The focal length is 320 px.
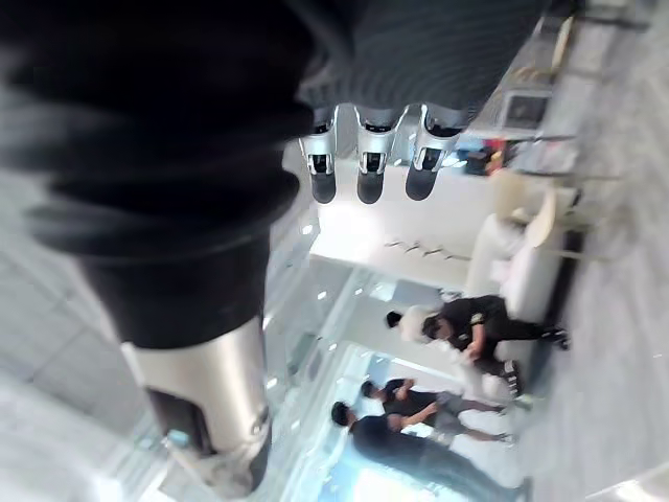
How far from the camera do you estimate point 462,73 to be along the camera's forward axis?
73 millimetres

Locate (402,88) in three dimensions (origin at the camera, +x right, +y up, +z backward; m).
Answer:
(0.019, 0.043, -0.077)

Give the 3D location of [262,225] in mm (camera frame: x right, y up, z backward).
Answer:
(-14, 8, -67)

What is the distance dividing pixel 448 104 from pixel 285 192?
52 mm

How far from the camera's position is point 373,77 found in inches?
2.89

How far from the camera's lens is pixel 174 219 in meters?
0.058

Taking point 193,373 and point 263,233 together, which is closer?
point 263,233

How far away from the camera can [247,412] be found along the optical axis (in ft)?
0.358

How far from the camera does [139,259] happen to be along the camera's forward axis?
6.1 cm

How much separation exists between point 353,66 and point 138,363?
0.090 m

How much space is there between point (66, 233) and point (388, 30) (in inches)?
2.80

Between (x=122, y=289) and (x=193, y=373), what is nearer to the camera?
(x=122, y=289)

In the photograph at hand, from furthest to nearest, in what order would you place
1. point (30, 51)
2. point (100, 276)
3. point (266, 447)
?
1. point (266, 447)
2. point (100, 276)
3. point (30, 51)

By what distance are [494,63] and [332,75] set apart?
3.8 cm

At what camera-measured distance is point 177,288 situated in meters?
0.067

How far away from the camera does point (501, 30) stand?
6.3cm

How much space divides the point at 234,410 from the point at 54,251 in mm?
72

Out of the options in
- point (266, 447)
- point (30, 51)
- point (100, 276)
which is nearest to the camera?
point (30, 51)

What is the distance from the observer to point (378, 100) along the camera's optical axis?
80mm

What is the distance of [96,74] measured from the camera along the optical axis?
0.145ft

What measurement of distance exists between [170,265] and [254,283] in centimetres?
2.0

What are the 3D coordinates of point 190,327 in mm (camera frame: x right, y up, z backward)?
(-32, -15, -73)
